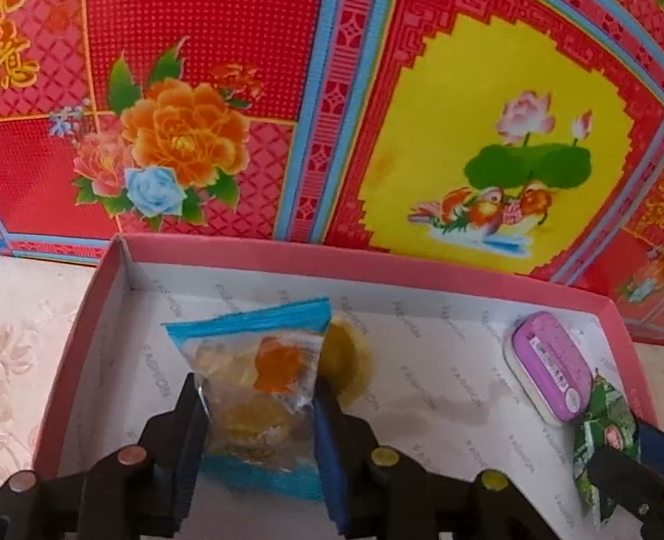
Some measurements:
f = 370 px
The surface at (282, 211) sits 5.3 in from the camera.
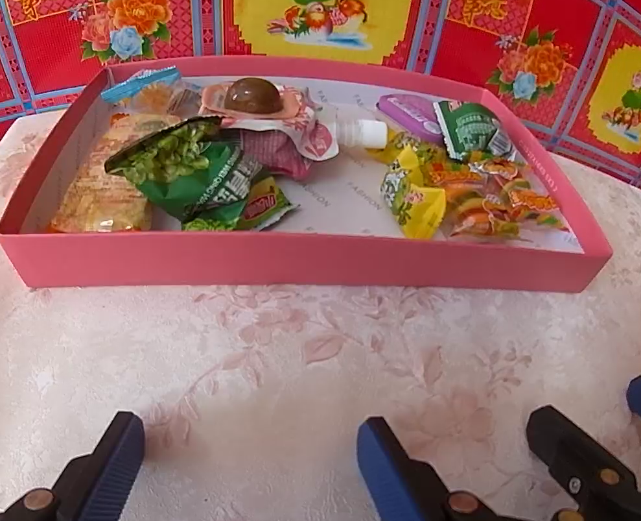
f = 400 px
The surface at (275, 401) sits 4.9 in from the camera.
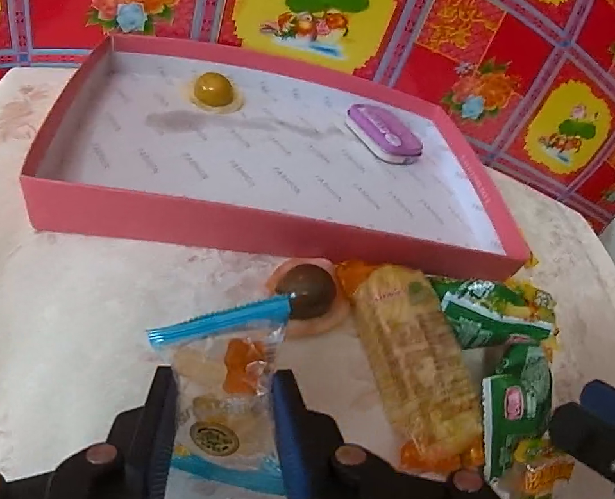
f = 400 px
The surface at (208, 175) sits 8.1 in from the camera.
